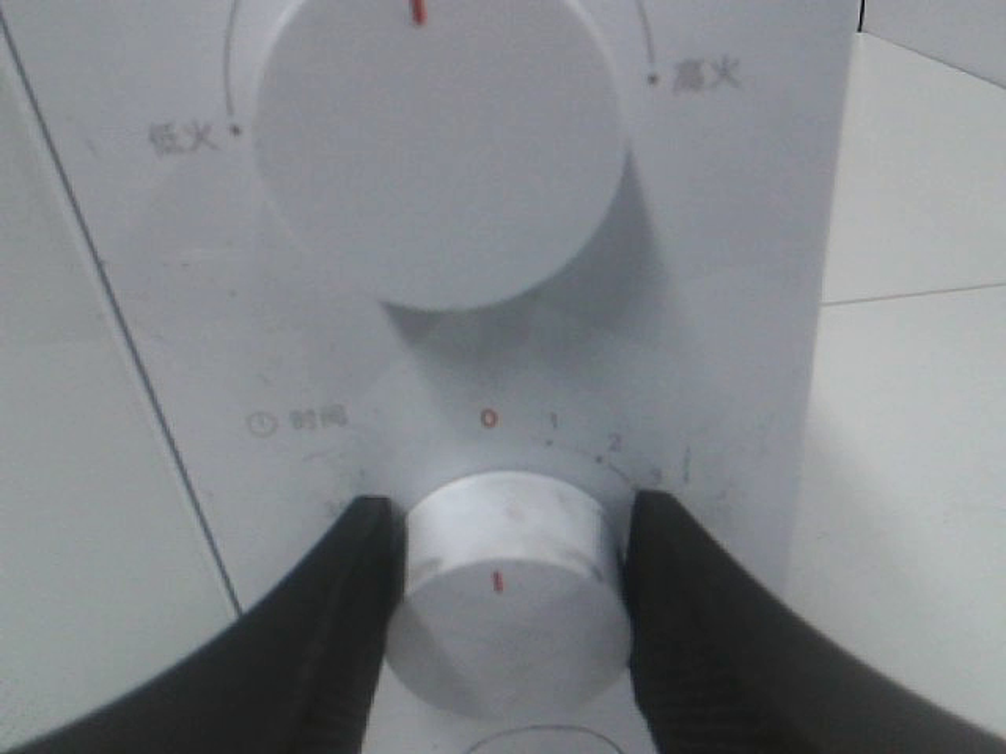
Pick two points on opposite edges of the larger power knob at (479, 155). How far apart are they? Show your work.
True span ≈ 3.7 cm
Opposite edges: (255, 155), (623, 155)
Span in the image = 623 - 255 = 368 px
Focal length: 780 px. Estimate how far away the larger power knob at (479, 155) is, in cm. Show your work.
Depth = focal length · true span / span in the image = 780 · 3.7 / 368 = 7.8 cm
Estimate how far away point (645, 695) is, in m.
0.106
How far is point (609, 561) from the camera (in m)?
0.114
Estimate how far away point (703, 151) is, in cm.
9.6
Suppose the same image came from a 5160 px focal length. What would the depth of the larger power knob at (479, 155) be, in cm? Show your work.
Depth = focal length · true span / span in the image = 5160 · 3.7 / 368 = 51.9 cm
